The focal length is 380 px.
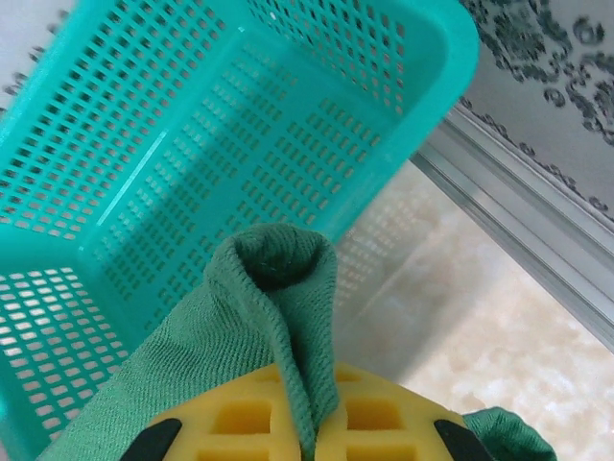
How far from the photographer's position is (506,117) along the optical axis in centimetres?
25.4

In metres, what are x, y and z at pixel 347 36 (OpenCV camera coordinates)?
(0.026, -0.125, 0.236)

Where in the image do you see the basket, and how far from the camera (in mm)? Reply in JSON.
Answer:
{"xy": [192, 144], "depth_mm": 345}

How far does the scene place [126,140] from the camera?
34.0 cm

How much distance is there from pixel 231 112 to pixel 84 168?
0.140 m

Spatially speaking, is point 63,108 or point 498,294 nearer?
point 498,294

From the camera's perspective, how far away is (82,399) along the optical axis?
27.2 centimetres

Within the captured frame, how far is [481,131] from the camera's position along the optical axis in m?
0.272

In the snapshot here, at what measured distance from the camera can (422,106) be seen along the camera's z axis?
0.545 ft

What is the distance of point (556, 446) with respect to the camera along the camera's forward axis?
8.56 inches

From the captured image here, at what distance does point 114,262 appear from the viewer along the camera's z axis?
0.360m

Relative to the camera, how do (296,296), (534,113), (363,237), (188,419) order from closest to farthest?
(188,419), (296,296), (534,113), (363,237)

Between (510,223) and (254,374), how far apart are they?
220mm

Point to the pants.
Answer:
(260, 289)

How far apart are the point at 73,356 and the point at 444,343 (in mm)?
278

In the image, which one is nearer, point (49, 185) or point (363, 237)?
point (363, 237)

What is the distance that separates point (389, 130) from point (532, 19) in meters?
0.114

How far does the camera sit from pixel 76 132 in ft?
1.020

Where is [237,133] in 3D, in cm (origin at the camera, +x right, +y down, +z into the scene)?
(-6.1, -8.9, 32.9)
